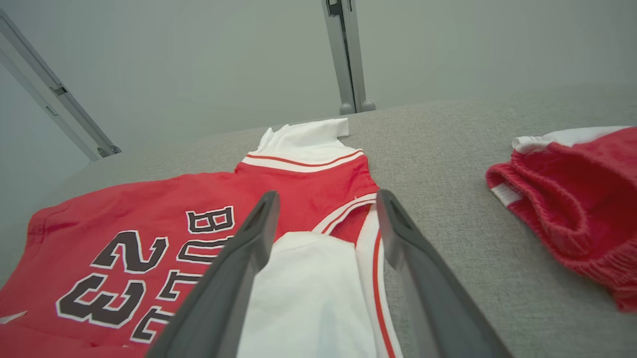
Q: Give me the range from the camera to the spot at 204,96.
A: I'd estimate 0.792 meters.
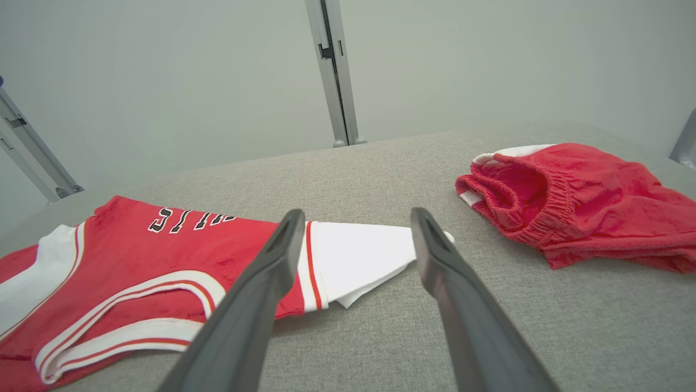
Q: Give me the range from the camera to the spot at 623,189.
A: I'd estimate 0.220 meters.
